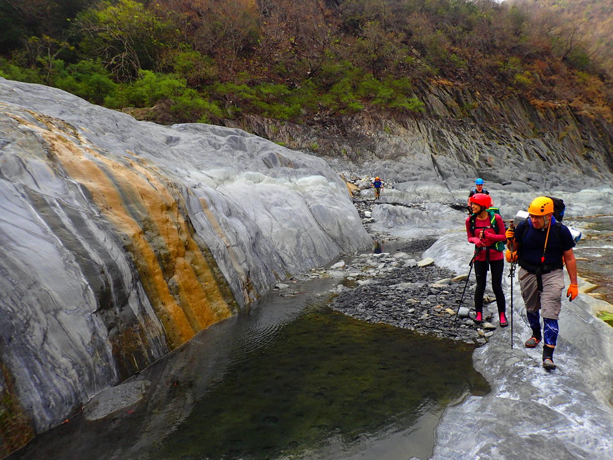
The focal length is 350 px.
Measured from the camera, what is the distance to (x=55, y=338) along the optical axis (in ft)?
12.7

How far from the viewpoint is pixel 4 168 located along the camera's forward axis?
470 cm

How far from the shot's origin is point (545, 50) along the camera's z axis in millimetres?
42688

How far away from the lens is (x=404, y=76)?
3331 cm

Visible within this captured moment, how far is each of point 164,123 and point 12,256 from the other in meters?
17.1

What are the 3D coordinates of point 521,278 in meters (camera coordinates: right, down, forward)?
(2.91, 0.66, 4.73)

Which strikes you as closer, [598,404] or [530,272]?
[598,404]

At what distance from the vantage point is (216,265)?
6.99m

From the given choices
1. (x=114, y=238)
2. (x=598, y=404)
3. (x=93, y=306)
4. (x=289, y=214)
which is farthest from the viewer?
(x=289, y=214)

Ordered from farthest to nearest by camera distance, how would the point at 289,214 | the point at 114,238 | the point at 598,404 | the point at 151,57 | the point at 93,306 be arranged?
the point at 151,57, the point at 289,214, the point at 114,238, the point at 93,306, the point at 598,404

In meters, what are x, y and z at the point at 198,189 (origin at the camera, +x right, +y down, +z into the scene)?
(-2.50, -0.93, 8.09)

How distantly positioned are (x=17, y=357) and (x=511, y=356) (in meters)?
5.79

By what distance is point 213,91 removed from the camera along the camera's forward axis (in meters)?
25.2

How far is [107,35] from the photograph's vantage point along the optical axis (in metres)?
23.6

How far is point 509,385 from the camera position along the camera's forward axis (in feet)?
13.6

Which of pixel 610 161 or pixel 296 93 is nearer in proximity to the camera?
pixel 296 93

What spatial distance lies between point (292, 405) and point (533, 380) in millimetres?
2869

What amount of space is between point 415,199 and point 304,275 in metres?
14.3

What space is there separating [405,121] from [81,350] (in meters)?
30.2

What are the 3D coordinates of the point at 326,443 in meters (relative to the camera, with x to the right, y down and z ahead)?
(0.19, 2.10, 3.44)

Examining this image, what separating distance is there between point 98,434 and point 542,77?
50898mm

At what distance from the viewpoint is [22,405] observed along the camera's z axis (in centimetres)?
340

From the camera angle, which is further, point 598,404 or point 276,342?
point 276,342
